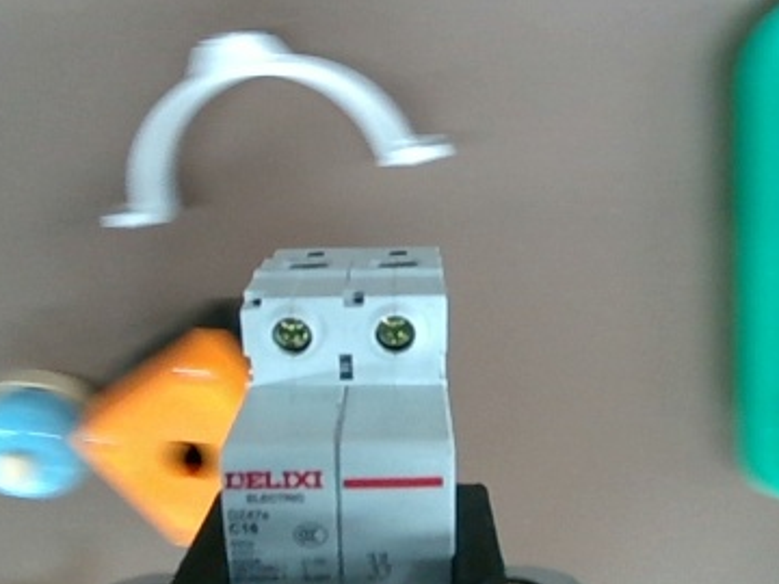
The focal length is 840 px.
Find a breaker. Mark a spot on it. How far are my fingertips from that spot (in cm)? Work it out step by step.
Where the fingertips would meet: at (350, 528), depth ≈ 16.4 cm
Breaker: at (340, 474), depth ≈ 12.6 cm
Ahead = object depth - fingertip depth = 12.6 - 16.4 = -3.8 cm
Right of the fingertips ≈ 0.1 cm
Down from the fingertips ≈ -2.2 cm
Total distance = sqrt(ahead^2 + right^2 + down^2) = sqrt((-3.8)^2 + 0.1^2 + (-2.2)^2) = 4.4 cm
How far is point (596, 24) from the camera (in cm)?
36.8
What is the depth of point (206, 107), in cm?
37.9
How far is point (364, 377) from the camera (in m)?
0.14
